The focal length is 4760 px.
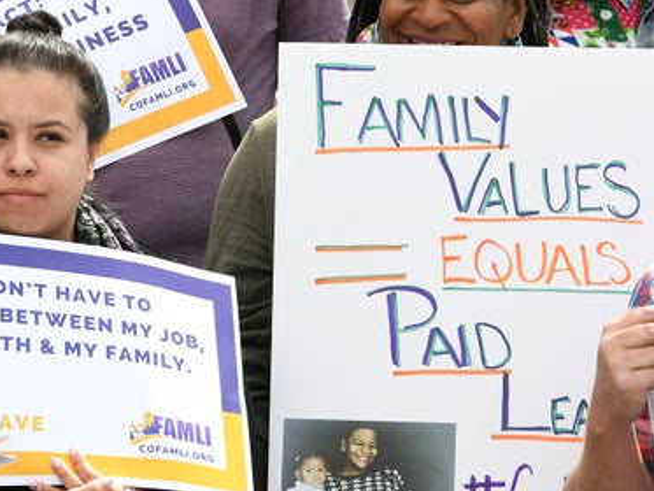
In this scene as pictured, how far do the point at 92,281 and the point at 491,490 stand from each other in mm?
1005

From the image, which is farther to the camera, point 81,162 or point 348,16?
point 348,16

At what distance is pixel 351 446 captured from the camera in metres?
8.34

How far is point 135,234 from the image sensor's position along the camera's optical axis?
950 centimetres

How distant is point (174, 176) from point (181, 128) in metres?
0.14

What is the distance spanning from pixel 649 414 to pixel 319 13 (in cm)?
262

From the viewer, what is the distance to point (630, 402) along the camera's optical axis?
721 centimetres

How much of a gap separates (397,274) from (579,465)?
105 centimetres

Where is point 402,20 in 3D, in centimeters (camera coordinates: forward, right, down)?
(891, 14, -42)

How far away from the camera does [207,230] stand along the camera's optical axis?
967cm

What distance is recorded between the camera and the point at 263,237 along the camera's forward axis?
28.5ft

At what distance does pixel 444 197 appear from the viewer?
8.51m

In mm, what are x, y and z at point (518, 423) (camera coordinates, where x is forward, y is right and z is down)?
(8455, 339, 316)

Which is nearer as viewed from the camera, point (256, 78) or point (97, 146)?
point (97, 146)

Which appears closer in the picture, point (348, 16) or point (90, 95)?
point (90, 95)

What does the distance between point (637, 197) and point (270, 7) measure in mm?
1580

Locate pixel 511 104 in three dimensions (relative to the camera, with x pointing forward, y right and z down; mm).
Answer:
(8557, 331, -254)

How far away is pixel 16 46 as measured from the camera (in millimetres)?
8204

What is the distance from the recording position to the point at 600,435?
7.32m

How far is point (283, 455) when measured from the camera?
27.4ft

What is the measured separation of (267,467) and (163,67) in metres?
1.30
